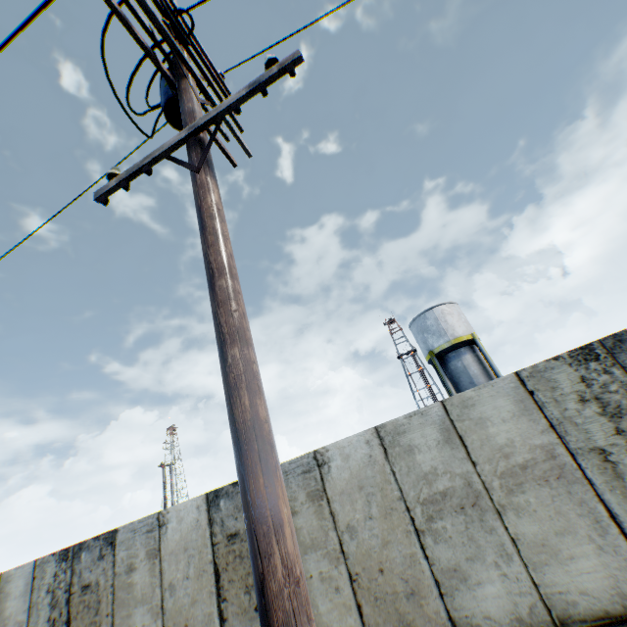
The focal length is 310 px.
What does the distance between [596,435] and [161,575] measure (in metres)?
7.75

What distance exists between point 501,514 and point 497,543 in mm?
360

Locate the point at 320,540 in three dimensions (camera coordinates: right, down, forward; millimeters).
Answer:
(121, 3730, 5156)

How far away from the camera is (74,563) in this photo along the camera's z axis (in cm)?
683

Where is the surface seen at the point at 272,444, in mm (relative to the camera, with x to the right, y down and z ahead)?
(-204, 657, 1575)

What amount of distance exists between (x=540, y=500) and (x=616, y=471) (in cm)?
101

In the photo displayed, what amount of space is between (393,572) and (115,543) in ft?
19.2

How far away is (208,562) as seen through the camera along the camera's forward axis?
5.73m

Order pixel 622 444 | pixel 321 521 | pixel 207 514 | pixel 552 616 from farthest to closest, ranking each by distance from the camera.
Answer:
pixel 207 514 → pixel 321 521 → pixel 622 444 → pixel 552 616

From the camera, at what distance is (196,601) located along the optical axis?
5555 millimetres

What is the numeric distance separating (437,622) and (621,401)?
13.0ft

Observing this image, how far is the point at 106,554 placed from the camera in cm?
661

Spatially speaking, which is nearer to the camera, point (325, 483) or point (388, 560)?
point (388, 560)

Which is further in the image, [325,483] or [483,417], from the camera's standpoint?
[325,483]

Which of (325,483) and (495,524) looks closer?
(495,524)

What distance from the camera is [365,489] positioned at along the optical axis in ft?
17.0

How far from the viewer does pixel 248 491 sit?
143 centimetres

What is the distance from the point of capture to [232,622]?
520cm

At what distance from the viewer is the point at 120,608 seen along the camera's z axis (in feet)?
19.8

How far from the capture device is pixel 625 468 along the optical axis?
410cm

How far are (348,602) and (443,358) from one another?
20.1 m

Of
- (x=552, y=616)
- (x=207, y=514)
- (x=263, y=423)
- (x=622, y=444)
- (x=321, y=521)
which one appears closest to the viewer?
(x=263, y=423)

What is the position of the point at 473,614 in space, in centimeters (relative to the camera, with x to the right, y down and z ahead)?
(211, 397, 413)
